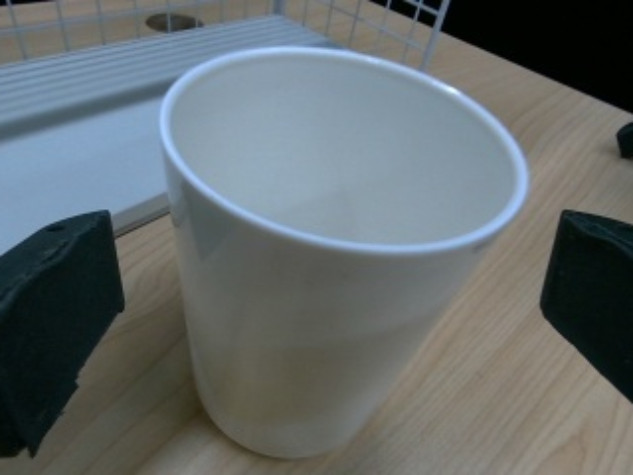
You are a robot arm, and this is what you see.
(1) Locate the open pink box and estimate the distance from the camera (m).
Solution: I don't see any open pink box in this image.
(2) How far does the camera sit from pixel <554, 285>?
Solution: approximately 0.083 meters
